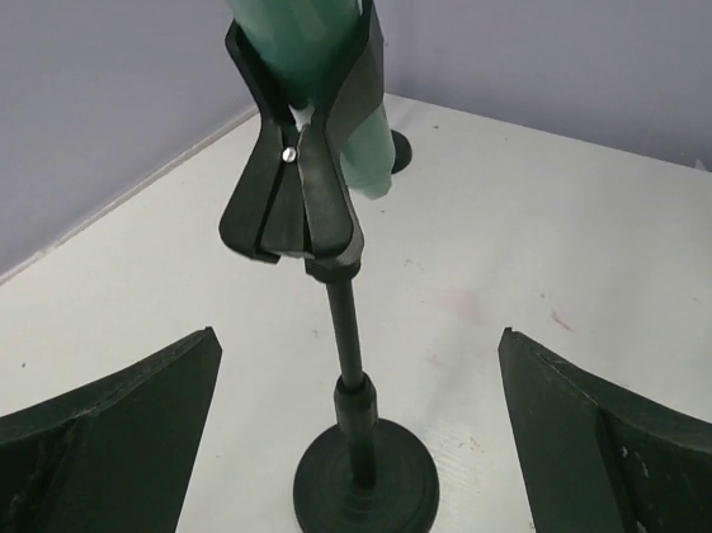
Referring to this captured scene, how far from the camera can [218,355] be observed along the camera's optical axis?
0.156 m

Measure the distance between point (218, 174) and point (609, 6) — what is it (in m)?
0.556

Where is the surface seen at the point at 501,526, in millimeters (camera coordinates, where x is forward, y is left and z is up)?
(346, -105, -188)

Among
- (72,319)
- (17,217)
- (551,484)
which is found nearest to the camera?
(551,484)

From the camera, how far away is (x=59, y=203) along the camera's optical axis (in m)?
0.613

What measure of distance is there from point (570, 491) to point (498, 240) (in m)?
0.491

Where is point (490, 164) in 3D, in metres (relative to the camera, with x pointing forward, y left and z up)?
(0.675, -0.184, 0.139)

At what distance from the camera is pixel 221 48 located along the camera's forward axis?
74.9cm

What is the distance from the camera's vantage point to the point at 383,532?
1.114 feet

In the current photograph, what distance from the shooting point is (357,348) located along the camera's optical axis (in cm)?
25.4

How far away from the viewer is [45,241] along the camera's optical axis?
610 mm

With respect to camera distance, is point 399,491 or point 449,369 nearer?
point 399,491

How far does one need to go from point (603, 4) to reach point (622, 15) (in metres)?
0.028

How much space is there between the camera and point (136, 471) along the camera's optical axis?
0.102 meters

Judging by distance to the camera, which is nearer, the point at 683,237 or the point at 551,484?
the point at 551,484

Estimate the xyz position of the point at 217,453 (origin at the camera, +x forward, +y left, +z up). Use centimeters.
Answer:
(40.1, 11.2, -15.2)

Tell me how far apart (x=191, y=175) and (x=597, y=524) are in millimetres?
690

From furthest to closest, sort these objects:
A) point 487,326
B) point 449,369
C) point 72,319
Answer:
1. point 72,319
2. point 487,326
3. point 449,369

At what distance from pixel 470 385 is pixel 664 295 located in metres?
0.235

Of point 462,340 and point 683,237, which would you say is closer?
point 462,340

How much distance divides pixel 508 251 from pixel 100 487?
0.511 m

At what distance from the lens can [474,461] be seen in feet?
1.252

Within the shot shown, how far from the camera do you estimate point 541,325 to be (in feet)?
1.550
